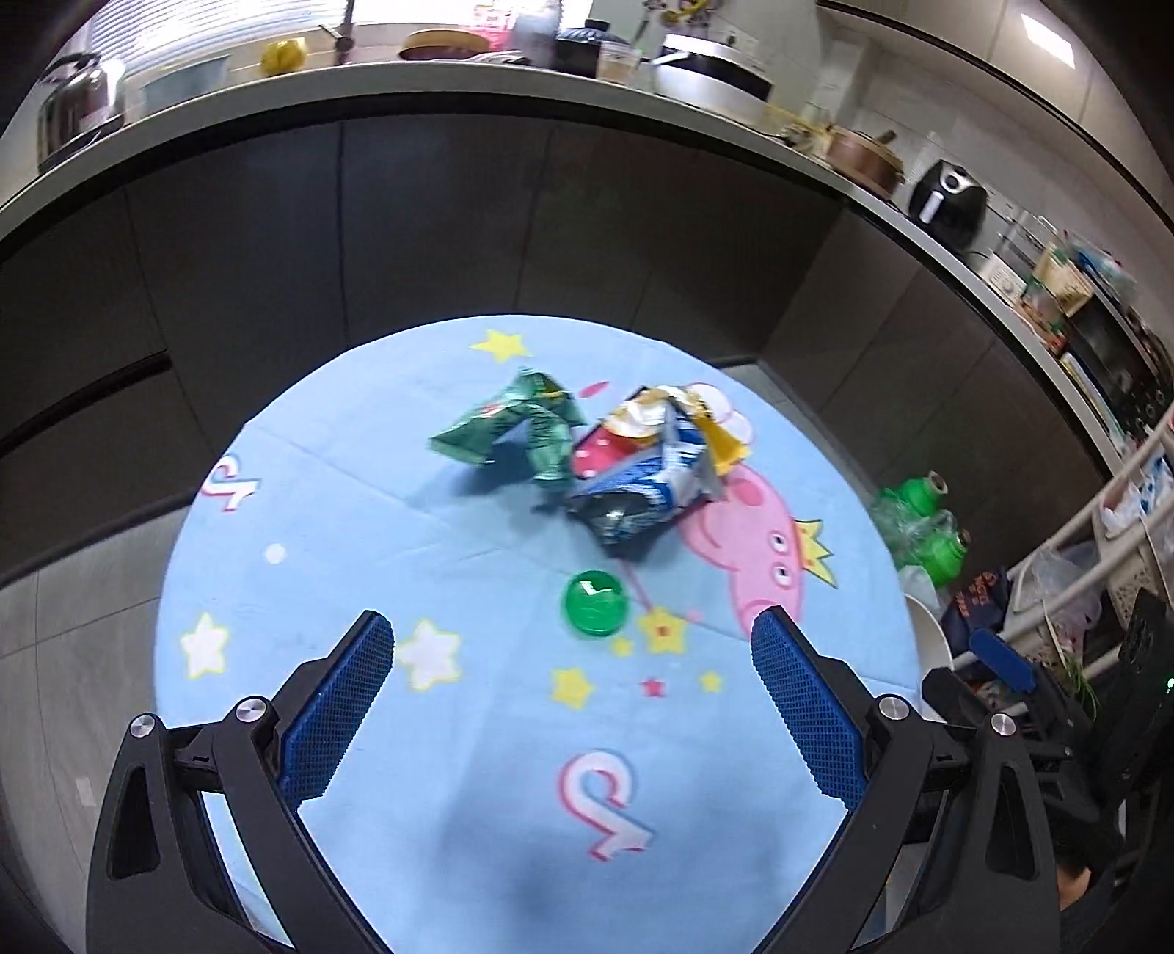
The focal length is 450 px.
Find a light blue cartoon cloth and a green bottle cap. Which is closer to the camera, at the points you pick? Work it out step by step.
Light blue cartoon cloth: pixel (470, 808), depth ≈ 17.5 cm
Green bottle cap: pixel (593, 604), depth ≈ 25.1 cm
Comparison: 17.5 < 25.1
Closer: light blue cartoon cloth
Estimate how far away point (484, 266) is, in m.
0.732
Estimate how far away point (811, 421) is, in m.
1.415
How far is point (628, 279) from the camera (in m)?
0.930
